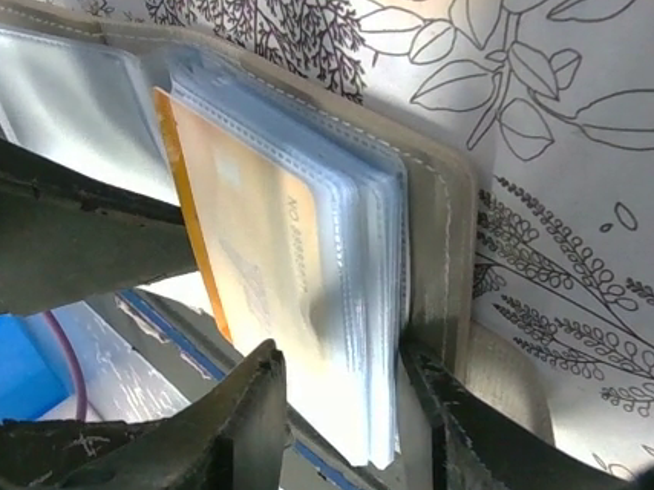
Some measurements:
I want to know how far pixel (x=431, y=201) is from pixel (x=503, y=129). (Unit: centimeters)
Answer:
About 2.0 cm
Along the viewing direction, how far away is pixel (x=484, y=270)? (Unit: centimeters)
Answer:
About 12.1 cm
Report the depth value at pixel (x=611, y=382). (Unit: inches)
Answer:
About 4.4 in
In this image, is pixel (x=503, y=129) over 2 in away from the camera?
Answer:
Yes
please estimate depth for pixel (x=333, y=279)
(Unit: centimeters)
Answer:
About 12.8 cm
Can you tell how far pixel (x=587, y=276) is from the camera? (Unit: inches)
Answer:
About 4.1 in
